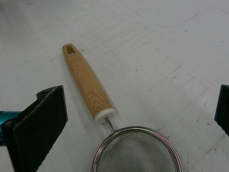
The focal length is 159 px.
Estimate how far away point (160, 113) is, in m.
0.153
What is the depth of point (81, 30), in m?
0.240
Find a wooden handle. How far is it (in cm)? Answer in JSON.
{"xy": [86, 82], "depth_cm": 15.9}
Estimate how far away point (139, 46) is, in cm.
20.9
